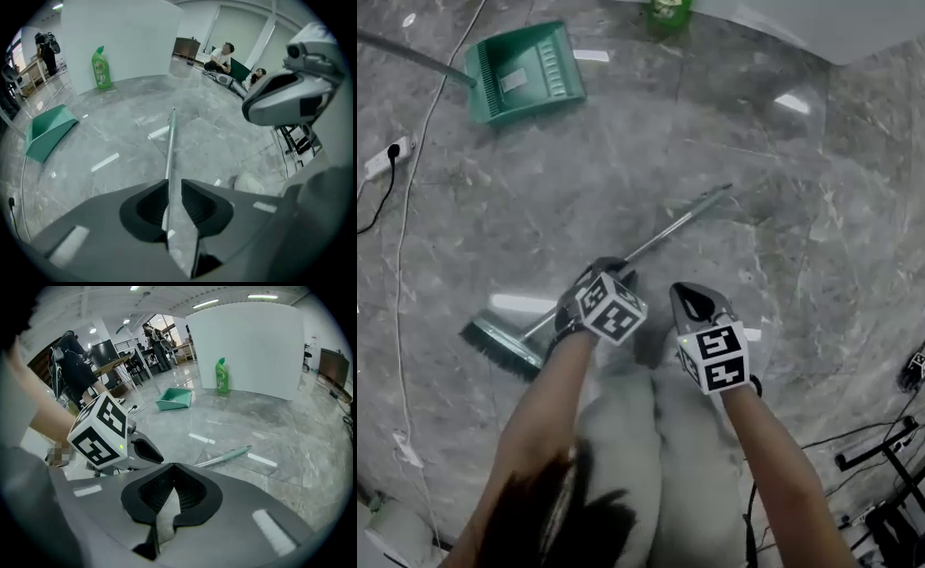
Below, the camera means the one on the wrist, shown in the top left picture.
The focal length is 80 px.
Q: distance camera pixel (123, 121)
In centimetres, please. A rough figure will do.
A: Approximately 25 cm.
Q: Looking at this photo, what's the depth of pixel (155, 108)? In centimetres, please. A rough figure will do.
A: Approximately 32 cm.
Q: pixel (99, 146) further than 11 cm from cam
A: Yes.
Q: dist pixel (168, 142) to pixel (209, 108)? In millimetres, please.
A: Approximately 344 mm.
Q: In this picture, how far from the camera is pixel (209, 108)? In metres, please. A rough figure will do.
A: Approximately 0.43 m.
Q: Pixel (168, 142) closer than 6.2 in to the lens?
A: No.
